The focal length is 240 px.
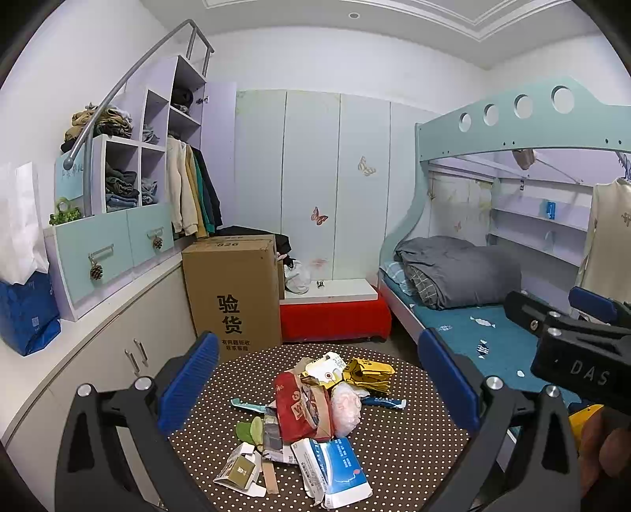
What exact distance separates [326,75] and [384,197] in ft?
3.531

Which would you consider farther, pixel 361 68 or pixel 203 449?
pixel 361 68

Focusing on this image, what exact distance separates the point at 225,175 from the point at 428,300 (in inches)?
60.70

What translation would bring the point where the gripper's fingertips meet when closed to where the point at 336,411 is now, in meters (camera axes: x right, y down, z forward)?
(0.030, 0.204, 0.207)

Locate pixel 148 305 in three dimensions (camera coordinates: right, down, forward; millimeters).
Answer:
(-645, 162, 756)

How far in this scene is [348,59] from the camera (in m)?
1.407

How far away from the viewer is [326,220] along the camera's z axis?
1.764 m

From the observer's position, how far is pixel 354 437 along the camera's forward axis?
32.4 cm

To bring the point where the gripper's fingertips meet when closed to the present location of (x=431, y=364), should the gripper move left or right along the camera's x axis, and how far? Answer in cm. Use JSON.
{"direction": "right", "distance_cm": 5.3}

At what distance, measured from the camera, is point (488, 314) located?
1.193m

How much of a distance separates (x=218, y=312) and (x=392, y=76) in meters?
2.107

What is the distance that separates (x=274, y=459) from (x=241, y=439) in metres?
0.081

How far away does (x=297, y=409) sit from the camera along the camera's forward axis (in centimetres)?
31.5

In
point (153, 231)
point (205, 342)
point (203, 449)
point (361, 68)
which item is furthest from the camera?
point (361, 68)

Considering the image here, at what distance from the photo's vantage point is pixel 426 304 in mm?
1324

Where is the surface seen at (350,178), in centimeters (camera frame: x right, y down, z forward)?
(23.8, -61.9, 168.5)

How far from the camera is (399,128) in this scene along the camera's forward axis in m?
1.590

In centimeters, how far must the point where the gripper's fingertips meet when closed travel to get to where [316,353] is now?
46.3

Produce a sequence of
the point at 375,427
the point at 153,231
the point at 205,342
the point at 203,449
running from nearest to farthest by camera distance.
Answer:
the point at 205,342 < the point at 203,449 < the point at 375,427 < the point at 153,231

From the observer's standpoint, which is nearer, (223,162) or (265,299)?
(265,299)

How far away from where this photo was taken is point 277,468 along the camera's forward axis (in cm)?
26.5

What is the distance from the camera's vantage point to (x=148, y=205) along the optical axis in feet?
2.822

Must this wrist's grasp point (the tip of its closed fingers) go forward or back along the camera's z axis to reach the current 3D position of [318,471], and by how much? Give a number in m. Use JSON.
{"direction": "forward", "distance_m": 0.100}

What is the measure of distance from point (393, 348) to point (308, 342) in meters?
0.619

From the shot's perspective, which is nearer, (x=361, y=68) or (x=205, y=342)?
(x=205, y=342)

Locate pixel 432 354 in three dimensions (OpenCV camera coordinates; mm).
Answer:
(52, 42, 96)

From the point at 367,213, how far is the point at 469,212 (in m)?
0.976
